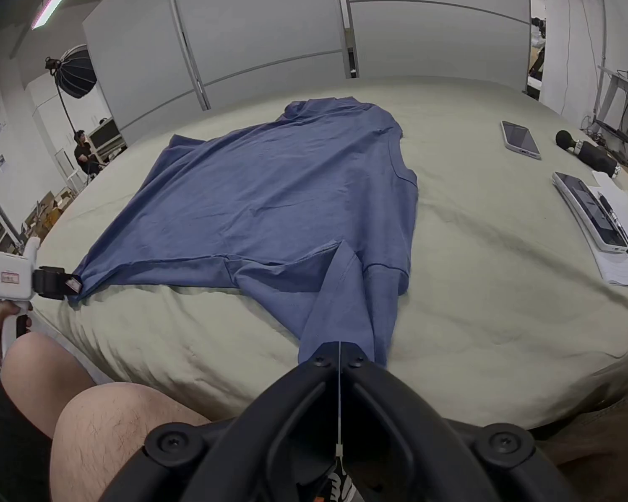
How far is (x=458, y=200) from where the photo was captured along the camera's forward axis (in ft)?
0.826

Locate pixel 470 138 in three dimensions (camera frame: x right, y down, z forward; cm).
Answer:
(28.3, -20.9, 34.4)

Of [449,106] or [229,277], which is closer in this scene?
[229,277]

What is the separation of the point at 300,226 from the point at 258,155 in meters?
0.232

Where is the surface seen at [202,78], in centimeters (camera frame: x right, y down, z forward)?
(-78.0, -114.0, 122.6)

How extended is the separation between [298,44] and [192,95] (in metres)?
0.810

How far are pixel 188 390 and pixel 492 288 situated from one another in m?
0.300

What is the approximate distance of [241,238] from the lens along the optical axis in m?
0.282

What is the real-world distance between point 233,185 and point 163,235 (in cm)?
13.9

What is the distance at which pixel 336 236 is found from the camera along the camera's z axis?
25.2 cm

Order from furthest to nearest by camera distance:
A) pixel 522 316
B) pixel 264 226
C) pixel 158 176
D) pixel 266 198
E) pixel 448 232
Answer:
pixel 158 176 → pixel 266 198 → pixel 264 226 → pixel 448 232 → pixel 522 316

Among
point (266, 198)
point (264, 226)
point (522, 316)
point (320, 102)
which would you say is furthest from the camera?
point (320, 102)

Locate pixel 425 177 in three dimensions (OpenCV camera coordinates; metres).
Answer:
(0.151, -0.101, 0.292)

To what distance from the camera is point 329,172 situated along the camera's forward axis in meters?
0.333

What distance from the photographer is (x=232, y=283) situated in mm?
243

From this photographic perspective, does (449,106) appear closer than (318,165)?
No

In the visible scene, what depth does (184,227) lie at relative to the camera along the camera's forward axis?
32.5cm

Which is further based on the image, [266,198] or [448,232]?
[266,198]

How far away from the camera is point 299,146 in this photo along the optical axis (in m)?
0.405

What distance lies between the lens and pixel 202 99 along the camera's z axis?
52.78 inches

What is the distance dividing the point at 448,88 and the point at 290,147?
24.92 inches

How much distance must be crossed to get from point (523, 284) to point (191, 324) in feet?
1.099

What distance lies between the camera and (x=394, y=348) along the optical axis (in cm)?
17.0
